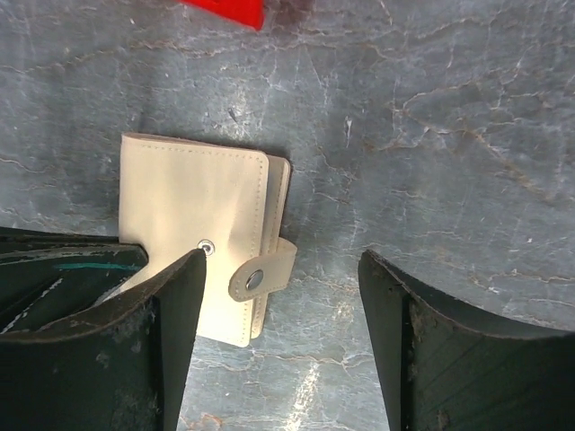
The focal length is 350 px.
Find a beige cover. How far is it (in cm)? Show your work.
Position in the image: (189, 192)
Edges: (119, 230), (295, 254)
Span in pixels = √((295 - 119)² + (254 - 230)²) = 178 px
Physical span ≈ 9.0 cm
Depth = focal length · physical span / span in pixels = 350 · 9.0 / 178 = 17.7 cm
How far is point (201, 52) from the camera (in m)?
0.167
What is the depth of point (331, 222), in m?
0.178
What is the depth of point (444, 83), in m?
0.153
